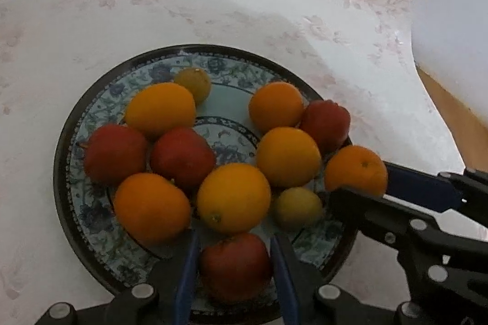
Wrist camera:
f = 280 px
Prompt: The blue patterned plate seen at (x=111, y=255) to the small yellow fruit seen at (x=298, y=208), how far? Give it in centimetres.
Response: around 9.3 cm

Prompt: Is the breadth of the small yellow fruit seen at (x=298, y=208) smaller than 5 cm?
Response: yes

